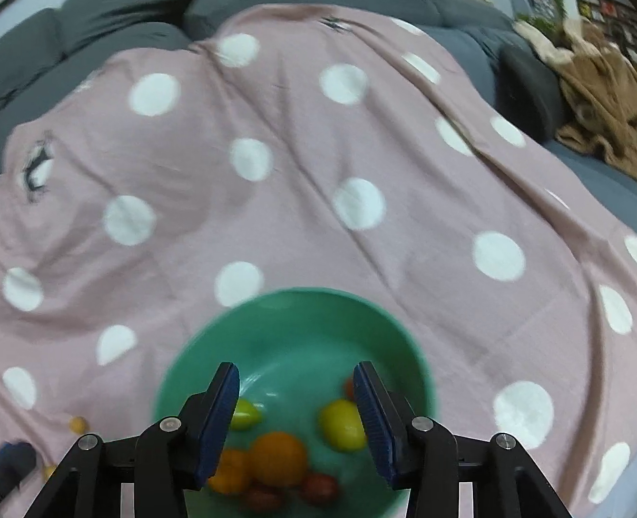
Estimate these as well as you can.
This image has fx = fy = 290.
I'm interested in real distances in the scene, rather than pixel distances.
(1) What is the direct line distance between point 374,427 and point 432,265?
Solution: about 27.8 cm
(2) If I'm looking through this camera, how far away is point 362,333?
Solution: about 23.6 cm
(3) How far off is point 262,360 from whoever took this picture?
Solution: about 26.0 cm
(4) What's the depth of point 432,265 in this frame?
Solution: about 32.8 cm
